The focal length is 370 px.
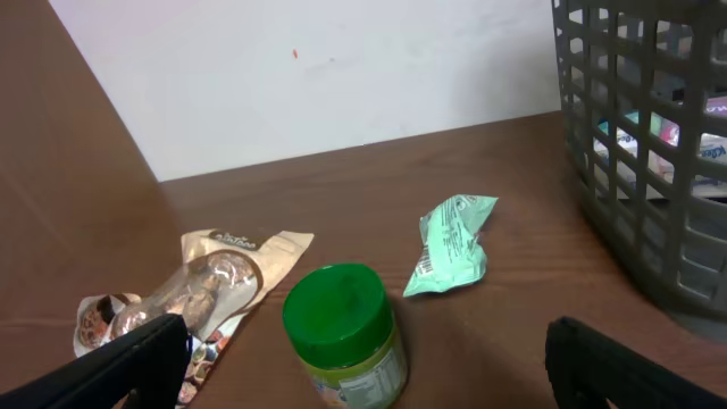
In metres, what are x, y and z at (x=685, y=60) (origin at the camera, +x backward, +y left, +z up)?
(-0.156, -0.137, 0.062)

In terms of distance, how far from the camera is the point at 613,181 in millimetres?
258

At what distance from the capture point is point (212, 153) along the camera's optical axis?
0.682m

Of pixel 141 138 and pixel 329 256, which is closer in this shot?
pixel 329 256

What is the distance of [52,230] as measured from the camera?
53.1 centimetres

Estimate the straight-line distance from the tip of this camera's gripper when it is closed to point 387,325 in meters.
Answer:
0.134

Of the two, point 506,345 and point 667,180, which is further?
point 506,345

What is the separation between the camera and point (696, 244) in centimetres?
19.0

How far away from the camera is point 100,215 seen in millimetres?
605

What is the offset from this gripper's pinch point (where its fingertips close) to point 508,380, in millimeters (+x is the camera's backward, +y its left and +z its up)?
(-148, -96, -82)

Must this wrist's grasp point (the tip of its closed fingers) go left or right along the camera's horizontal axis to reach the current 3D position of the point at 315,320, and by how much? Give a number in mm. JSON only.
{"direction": "left", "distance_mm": 29}

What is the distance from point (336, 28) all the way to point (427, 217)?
0.349 metres

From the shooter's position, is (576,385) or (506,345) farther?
(506,345)

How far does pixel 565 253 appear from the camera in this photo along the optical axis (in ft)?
1.060

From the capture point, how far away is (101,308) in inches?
13.17

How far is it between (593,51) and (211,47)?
534 mm

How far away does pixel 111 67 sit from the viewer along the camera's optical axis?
61.1 centimetres

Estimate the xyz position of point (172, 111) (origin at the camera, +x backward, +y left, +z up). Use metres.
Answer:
(-0.644, 0.340, 0.164)

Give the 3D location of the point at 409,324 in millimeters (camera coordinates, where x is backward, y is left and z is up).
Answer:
(-301, -36, -97)

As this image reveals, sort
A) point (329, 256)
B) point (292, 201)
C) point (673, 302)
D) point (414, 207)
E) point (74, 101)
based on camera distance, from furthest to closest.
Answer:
point (74, 101), point (292, 201), point (414, 207), point (329, 256), point (673, 302)

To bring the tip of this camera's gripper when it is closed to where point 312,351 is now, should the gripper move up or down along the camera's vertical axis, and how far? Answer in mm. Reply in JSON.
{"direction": "down", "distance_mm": 49}

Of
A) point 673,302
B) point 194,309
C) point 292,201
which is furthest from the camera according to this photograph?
point 292,201

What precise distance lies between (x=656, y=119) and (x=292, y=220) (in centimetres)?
38.9

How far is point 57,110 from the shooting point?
0.554 m

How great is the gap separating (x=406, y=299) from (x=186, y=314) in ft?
0.677

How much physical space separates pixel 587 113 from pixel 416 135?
1.166 ft

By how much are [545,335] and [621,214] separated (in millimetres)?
102
